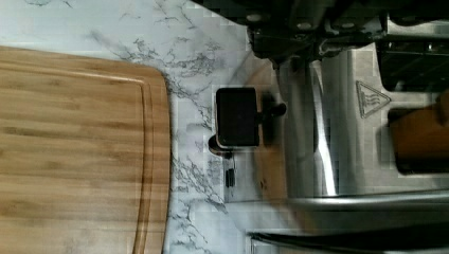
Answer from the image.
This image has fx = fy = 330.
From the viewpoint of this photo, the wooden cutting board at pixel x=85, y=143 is 314 millimeters away.
